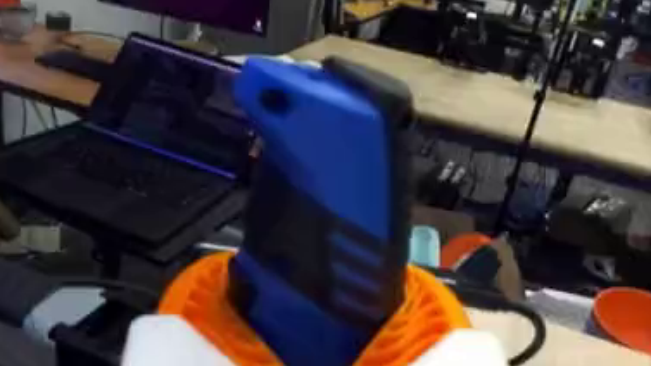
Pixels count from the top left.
If I'm looking through this camera, how far away is the spot at [88, 339] in cm? Just the number. 35
Guess how far the spot at [6, 111] is from the lens. [cm] Just the number. 201
Tell me if the spot at [240, 37] is beyond 85cm from the camera. yes
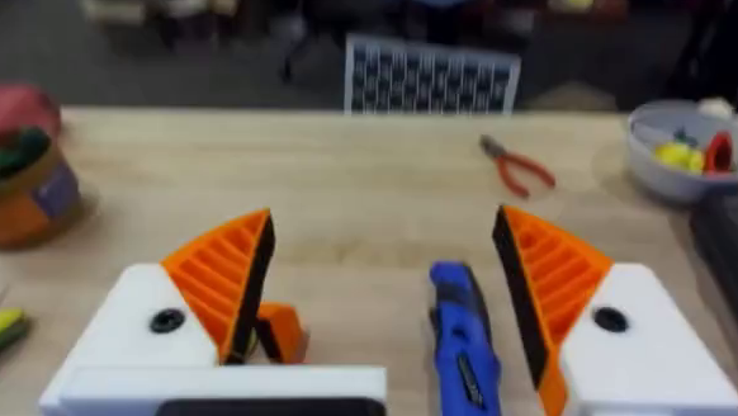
If I'm looking through this camera, how far away is the spot at [389, 283] in cm? Just the number. 50
Guess how far the spot at [270, 289] is from the lens. [cm] Just the number. 50
Tell me if the spot at [240, 85] is beyond 100cm from the camera. yes
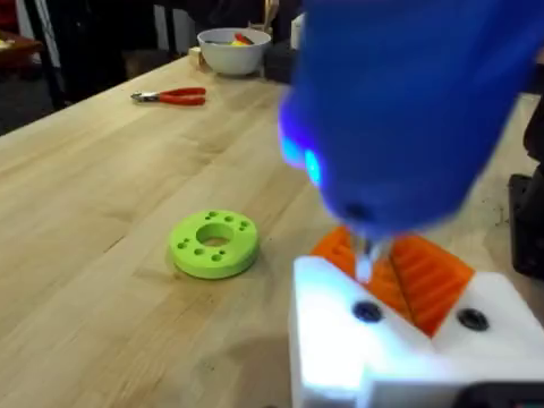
If I'm looking through this camera, how far away is the spot at [20, 22] in cm? Just the number. 332
Guess how far the spot at [207, 66] is from the lens. [cm] Just the number. 91
Tell me if the spot at [82, 194] is beyond 20cm from the camera. yes
